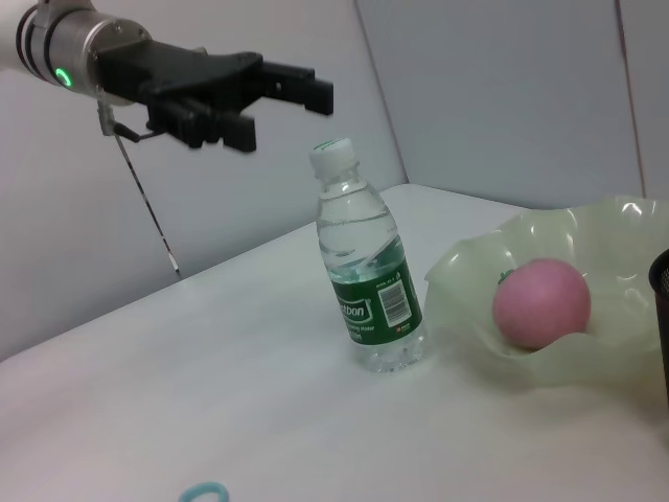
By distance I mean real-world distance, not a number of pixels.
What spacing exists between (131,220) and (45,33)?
0.403 m

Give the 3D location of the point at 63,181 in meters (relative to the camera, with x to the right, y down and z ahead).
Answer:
(-0.331, -0.085, 0.761)

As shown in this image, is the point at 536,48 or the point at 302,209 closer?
the point at 536,48

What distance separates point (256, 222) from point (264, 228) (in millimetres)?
15

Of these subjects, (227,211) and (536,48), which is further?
(227,211)

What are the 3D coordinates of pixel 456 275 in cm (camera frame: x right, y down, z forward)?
(9.2, 1.8, 50.5)

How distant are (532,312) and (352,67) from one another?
53.9 centimetres

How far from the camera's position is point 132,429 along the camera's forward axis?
0.521 meters

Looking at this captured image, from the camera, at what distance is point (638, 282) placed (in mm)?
482

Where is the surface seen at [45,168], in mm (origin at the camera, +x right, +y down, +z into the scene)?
(-347, -98, 750)

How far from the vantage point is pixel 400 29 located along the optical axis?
782 millimetres

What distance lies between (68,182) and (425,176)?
1.501 ft

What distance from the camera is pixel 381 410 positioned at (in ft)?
1.462

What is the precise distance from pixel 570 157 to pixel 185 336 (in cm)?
42.6

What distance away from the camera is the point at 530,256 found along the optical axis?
20.76 inches

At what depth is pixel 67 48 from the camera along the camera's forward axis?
41.5 centimetres

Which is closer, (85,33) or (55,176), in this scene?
(85,33)

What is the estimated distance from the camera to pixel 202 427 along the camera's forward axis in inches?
19.37

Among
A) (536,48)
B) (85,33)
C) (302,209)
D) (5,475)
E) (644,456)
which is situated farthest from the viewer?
(302,209)

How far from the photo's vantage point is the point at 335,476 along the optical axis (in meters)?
0.398

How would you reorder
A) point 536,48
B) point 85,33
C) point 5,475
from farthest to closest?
point 536,48, point 5,475, point 85,33

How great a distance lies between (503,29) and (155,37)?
40.6 centimetres

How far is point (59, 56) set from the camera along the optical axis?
420 mm
